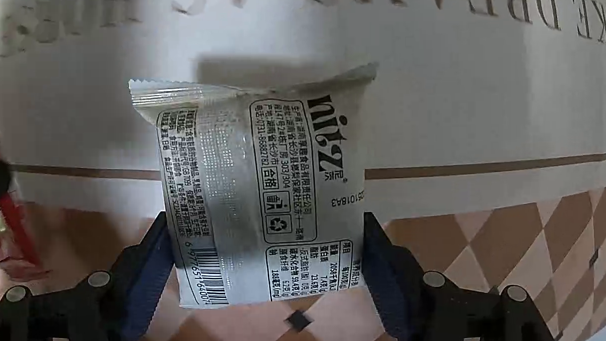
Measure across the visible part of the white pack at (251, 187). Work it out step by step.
Real size ≈ 6.6 cm
Endpoints: (164, 194), (363, 180)
Apparent size = √((363 − 164)² + (194 − 180)²) = 199 px
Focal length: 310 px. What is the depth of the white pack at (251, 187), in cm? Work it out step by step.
Depth = focal length × real size / apparent size = 310 × 6.6 / 199 = 10.3 cm
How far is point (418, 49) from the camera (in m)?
0.12
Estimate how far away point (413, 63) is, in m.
0.13
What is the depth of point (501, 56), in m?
0.12
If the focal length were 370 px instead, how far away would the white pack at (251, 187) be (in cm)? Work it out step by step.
Depth = focal length × real size / apparent size = 370 × 6.6 / 199 = 12.3 cm
